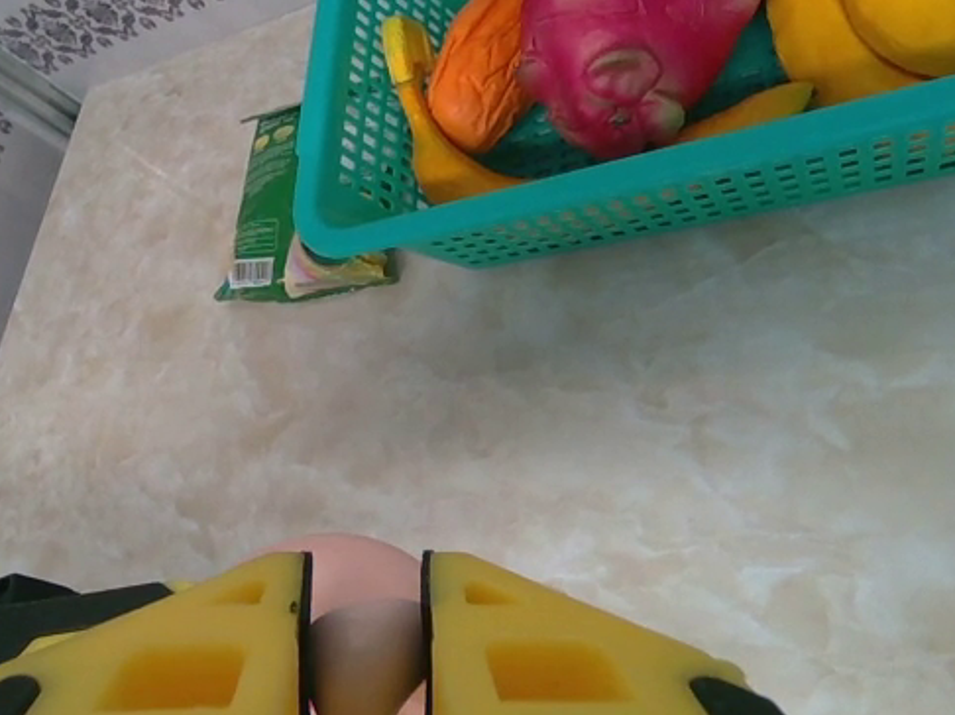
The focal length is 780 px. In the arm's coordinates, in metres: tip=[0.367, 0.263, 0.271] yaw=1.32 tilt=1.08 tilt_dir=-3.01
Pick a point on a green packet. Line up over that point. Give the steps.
Green packet: pixel (274, 266)
Spot straight below the gripper: (369, 594)
Gap right in the image ≈ -0.224 m
Gap up in the image ≈ 0.243 m
Image right, in the arm's axes = (cos(yaw), sin(yaw)) = (cos(1.32), sin(1.32)) = (0.248, 0.969)
Image up, in the arm's axes = (-sin(yaw), cos(yaw)) = (-0.969, 0.248)
Move = gap right × image right + gap up × image up = -0.224 × (0.248, 0.969) + 0.243 × (-0.969, 0.248) = (-0.291, -0.157) m
New position = tip + move = (0.367, 0.263) + (-0.291, -0.157) = (0.076, 0.106) m
Length of the move = √((-0.291)² + (-0.157)²) = 0.331 m
Lined up to begin with (within 0.02 m)? 0.331 ≥ 0.02, so no
